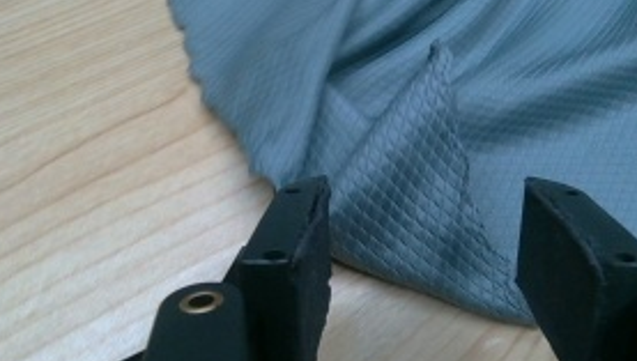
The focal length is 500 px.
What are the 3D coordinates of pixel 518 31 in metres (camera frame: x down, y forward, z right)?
(-0.051, 0.165, 0.069)

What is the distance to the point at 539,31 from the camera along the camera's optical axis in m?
0.166

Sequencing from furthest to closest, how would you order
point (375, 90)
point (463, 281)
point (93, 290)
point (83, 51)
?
point (83, 51) > point (375, 90) > point (93, 290) > point (463, 281)

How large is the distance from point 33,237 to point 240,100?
0.064 metres

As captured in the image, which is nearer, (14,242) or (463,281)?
(463,281)

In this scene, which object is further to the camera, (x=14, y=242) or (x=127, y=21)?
(x=127, y=21)

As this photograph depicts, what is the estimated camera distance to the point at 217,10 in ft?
0.599

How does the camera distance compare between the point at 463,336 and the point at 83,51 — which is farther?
the point at 83,51

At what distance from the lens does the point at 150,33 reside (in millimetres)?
178

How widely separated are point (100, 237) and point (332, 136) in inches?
2.57

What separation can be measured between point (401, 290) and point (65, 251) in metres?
0.085

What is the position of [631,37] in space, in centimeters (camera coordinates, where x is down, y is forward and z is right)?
(-4.8, 15.5, 10.4)

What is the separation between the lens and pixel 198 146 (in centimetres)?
15.0

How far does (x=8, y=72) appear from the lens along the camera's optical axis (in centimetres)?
17.1

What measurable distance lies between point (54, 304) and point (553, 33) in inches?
6.67

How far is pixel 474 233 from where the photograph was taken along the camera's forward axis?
0.100m

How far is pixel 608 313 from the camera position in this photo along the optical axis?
2.53 inches

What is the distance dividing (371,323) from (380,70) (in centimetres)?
7.8

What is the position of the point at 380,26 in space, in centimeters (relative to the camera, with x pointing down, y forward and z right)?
(-4.9, 15.7, 2.0)

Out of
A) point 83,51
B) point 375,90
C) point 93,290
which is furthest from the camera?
point 83,51

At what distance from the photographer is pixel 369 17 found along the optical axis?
0.160 m

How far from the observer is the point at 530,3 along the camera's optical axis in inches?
6.74

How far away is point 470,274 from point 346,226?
0.028 meters
